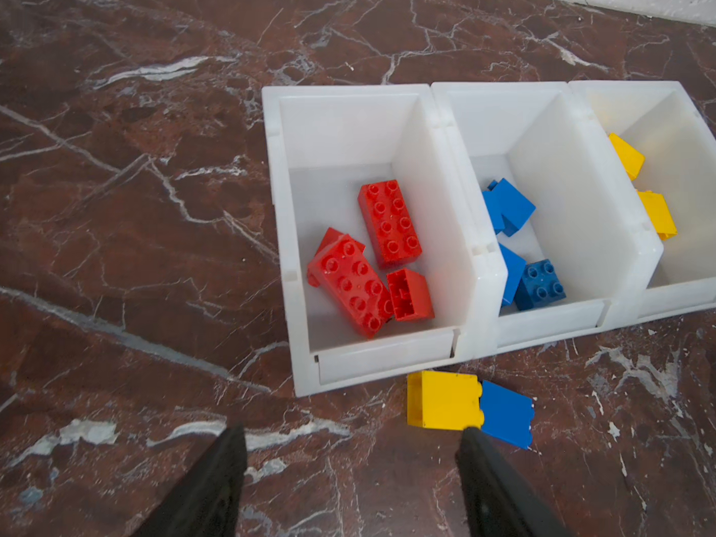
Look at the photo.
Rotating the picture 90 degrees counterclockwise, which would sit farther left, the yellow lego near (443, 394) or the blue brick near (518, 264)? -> The blue brick.
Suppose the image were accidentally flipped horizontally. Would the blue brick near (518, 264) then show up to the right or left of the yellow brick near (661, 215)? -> Right.
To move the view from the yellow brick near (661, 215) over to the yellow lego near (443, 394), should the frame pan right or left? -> Left.
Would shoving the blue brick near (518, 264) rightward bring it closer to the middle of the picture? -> No.
